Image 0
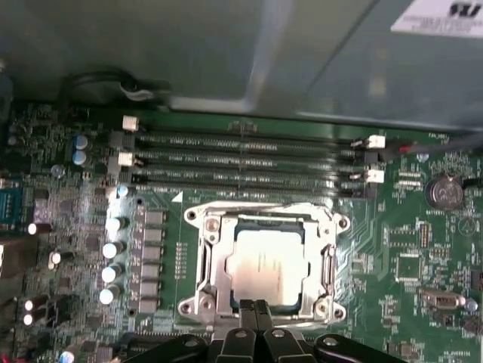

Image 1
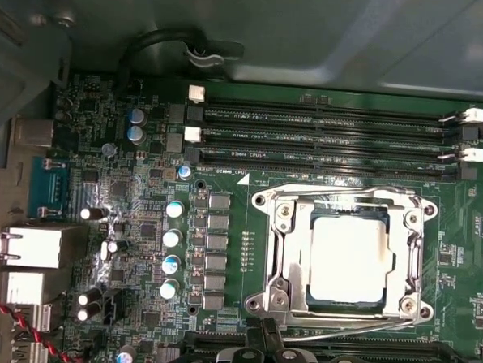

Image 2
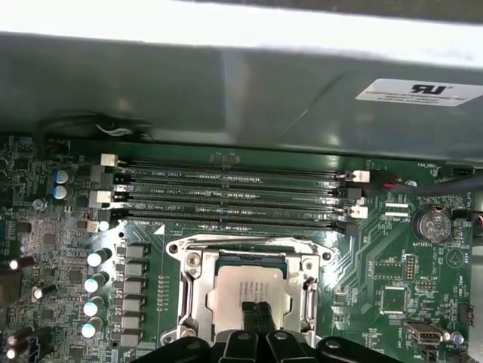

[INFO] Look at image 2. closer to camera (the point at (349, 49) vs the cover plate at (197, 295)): The point at (349, 49).
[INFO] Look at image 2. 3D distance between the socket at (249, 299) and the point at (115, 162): 109 mm.
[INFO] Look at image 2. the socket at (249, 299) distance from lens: 175 mm.
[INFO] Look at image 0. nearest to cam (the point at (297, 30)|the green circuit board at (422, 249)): The point at (297, 30).
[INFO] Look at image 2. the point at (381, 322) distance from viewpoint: 186 mm.
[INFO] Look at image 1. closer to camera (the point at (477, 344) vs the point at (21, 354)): The point at (21, 354).
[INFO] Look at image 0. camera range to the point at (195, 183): 182 mm.
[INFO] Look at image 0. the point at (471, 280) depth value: 192 mm.
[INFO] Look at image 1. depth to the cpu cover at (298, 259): 165 mm.
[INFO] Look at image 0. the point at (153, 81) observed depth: 153 mm.
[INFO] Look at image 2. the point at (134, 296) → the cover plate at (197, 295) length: 37 mm.
